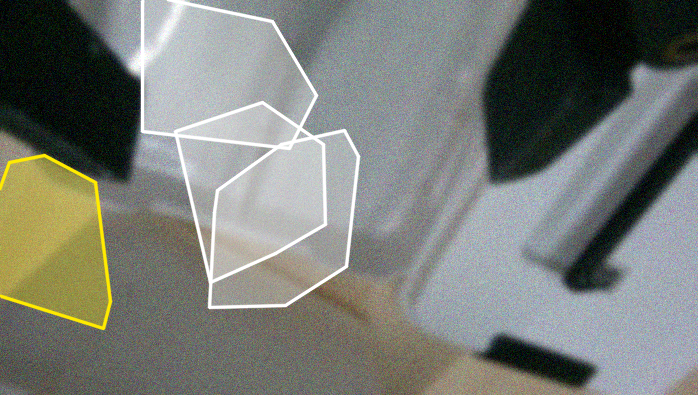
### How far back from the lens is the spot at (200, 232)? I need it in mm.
219 mm

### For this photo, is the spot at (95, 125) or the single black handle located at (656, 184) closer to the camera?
the spot at (95, 125)

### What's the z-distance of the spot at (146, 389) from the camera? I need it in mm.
135 mm

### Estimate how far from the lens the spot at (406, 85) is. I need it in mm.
196 mm

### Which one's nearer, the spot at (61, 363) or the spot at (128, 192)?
the spot at (61, 363)

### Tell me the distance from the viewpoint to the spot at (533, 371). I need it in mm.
243 mm

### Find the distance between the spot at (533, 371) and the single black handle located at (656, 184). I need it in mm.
127 mm

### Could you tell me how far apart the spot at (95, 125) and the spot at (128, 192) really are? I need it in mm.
113 mm

